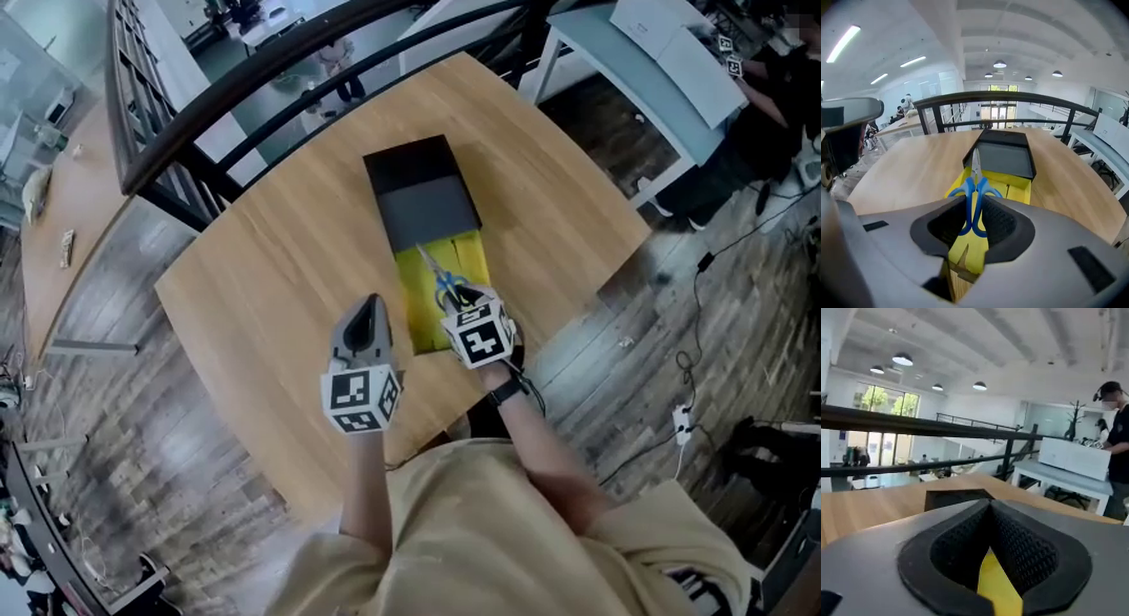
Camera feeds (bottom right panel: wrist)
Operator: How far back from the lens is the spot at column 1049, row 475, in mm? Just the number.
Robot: 1170
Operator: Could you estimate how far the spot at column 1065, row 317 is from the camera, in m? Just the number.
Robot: 2.118
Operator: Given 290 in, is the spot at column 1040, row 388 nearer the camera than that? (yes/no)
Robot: Yes.
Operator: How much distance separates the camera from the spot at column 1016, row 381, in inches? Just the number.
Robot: 202.0
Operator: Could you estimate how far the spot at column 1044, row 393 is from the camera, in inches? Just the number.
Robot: 183.9
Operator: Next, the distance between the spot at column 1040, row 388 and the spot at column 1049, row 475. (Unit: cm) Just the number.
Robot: 466.5
